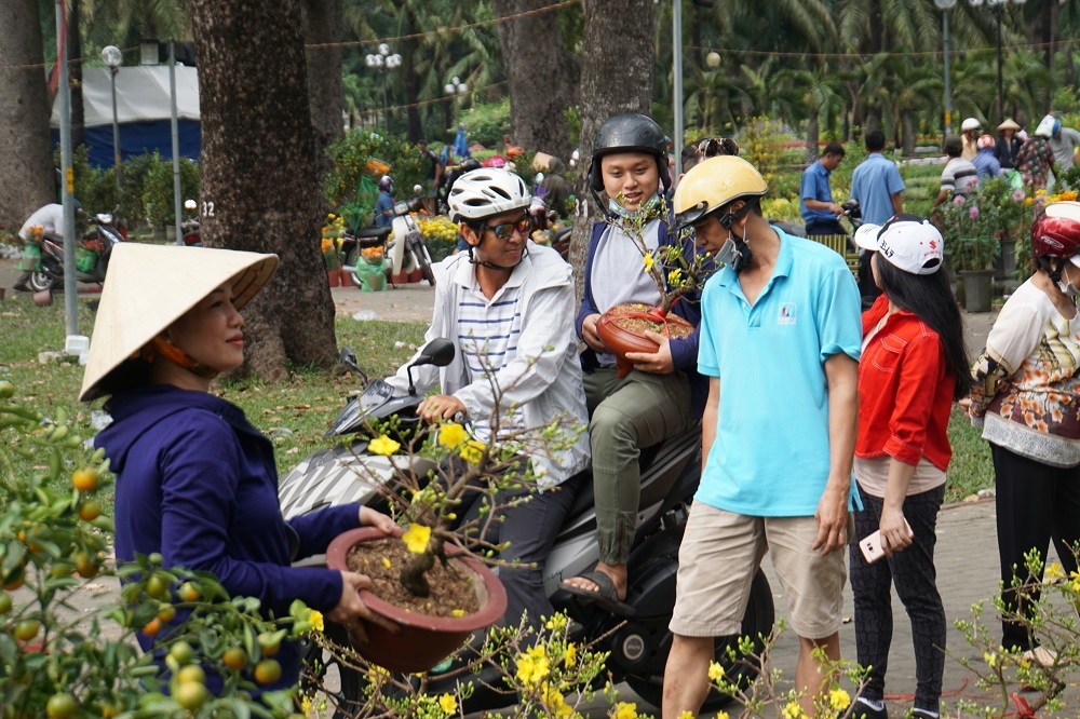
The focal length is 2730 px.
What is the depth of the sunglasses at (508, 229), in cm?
765.2
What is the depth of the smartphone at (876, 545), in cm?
845.0
